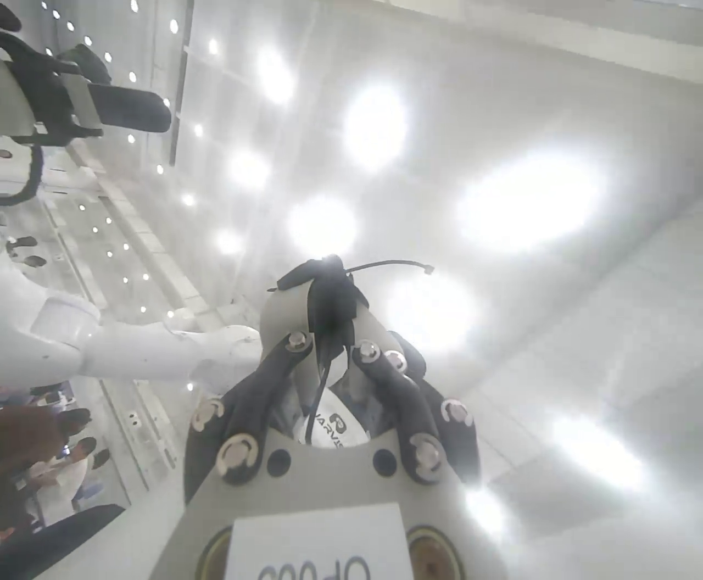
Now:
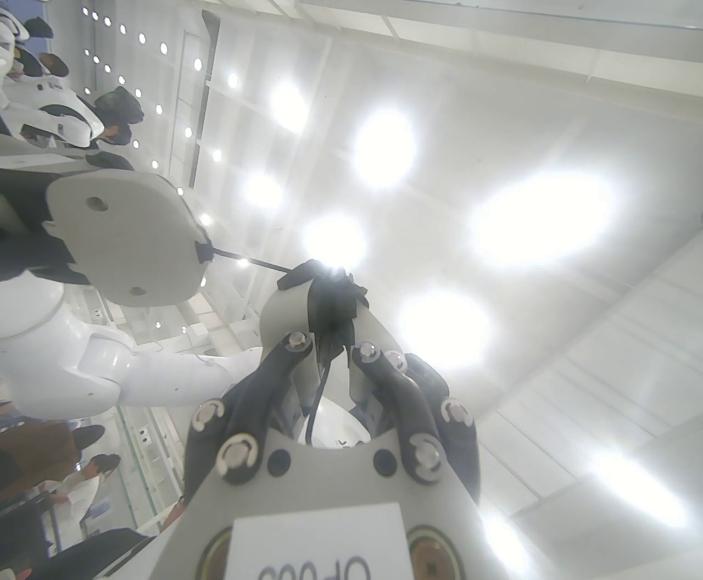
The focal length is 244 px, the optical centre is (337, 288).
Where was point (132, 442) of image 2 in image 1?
[121, 426]
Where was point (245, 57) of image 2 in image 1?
[225, 20]
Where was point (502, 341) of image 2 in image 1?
[485, 323]
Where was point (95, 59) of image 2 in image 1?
[55, 14]
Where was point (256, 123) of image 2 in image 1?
[239, 95]
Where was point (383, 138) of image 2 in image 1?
[373, 116]
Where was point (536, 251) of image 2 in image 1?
[521, 235]
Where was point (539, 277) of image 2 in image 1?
[523, 261]
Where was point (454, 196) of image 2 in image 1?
[444, 179]
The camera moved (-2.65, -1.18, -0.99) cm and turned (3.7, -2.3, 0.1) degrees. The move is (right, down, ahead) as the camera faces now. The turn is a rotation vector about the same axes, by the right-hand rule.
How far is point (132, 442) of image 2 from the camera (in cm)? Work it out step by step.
In image 1: (121, 426)
Lens distortion: small
Without the rotation = (121, 426) rotated by (-3.7, 2.3, -0.1) degrees = (130, 443)
Shift in x = 130 - 132 = -2 px, too small to triangulate
Depth by eye ≈ 541.6 cm
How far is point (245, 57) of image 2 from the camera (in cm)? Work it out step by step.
In image 1: (225, 20)
Lens distortion: small
Without the rotation = (225, 20) rotated by (-3.7, 2.3, -0.1) degrees = (243, 57)
Shift in x = 243 - 245 = -2 px, too small to triangulate
Depth by eye ≈ 445.1 cm
